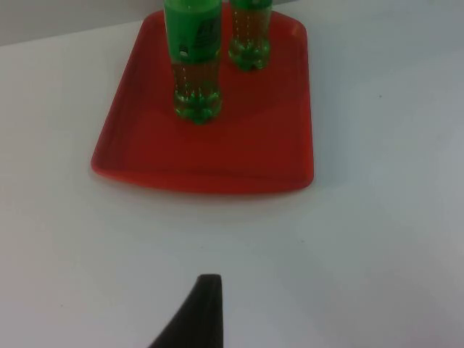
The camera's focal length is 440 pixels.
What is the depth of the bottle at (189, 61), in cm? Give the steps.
Physical size ≈ 5.4 cm
Endpoints: (171, 61), (219, 61)
Size in the image = 219 − 171 = 48 px
Depth = focal length × physical size / size in the image = 440 × 5.4 / 48 = 49.5 cm
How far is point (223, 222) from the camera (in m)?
0.474
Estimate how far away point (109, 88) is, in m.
0.614
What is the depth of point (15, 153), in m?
0.529
